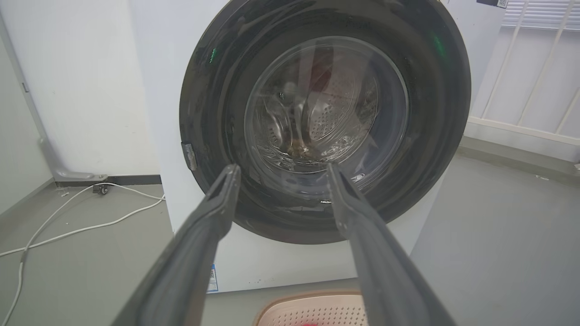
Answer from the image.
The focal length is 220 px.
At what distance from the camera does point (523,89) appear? 137.5 centimetres
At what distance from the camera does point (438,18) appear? 30.3 centimetres
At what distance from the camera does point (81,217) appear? 84.9 centimetres
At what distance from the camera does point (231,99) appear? 35.3 centimetres
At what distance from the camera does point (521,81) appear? 136.4 centimetres
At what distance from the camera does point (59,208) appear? 87.6 centimetres
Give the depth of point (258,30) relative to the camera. 31.2 centimetres
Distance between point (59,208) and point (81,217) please 13.4 centimetres
